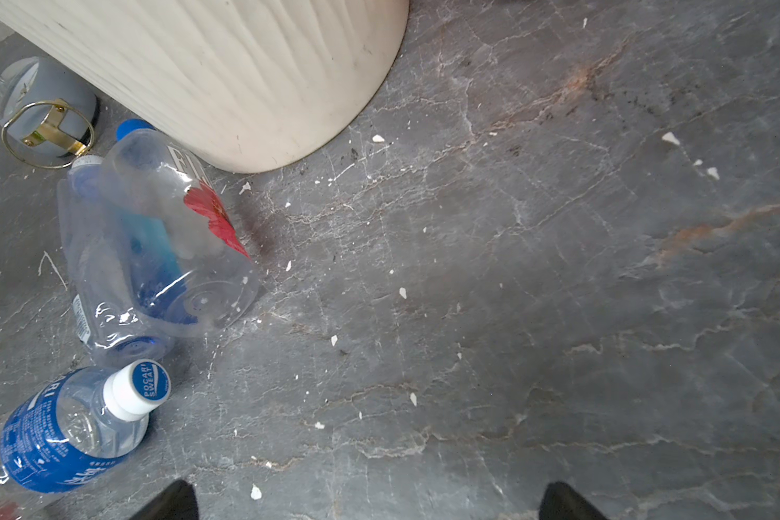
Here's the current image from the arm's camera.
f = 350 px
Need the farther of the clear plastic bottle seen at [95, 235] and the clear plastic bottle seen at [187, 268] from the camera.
the clear plastic bottle seen at [95, 235]

